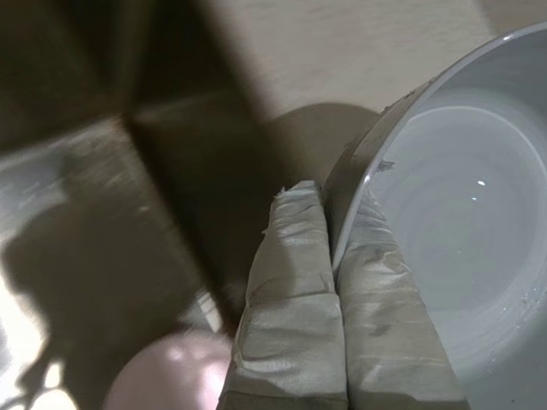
Please report the distance between the lens and pixel (300, 123). Give it in cm. Round it.
Answer:
25
Can you tell how far pixel (482, 134) is from the camera? Give it in cm. Round it.
Answer:
17
Work out whether pixel (15, 334) or pixel (375, 100) is the more distant one.
Answer:
pixel (15, 334)
